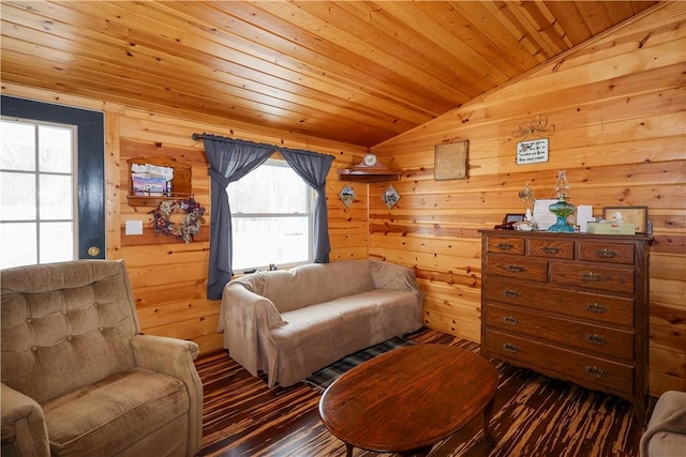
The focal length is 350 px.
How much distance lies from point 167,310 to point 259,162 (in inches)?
61.9

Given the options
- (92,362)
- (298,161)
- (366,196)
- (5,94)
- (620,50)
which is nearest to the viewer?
(92,362)

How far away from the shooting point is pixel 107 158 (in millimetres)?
2643

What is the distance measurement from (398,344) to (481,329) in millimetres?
910

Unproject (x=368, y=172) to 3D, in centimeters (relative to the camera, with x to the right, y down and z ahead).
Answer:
(28, -62, 388)

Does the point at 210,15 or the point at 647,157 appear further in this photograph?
the point at 647,157

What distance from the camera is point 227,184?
10.6ft

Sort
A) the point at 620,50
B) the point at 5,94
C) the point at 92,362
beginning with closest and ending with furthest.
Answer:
the point at 92,362 < the point at 5,94 < the point at 620,50

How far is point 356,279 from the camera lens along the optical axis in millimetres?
3984

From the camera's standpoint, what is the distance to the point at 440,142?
3820 millimetres

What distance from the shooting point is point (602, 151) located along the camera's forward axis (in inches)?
109

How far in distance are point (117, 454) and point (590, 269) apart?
9.34 ft

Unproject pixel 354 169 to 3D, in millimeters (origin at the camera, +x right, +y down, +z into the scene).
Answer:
(127, -664, 3945)

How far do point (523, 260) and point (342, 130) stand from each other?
2.23 m

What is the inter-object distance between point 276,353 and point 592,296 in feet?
7.33

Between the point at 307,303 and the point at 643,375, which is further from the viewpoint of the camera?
the point at 307,303

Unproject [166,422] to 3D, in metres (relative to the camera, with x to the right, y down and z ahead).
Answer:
(-0.85, 0.93, 1.69)

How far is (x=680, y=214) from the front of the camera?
2459mm

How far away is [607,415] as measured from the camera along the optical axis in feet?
7.53

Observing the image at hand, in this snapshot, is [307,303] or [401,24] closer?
[401,24]

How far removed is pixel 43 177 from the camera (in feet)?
7.91

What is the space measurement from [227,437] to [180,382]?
0.55 metres

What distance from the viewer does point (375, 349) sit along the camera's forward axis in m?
3.37
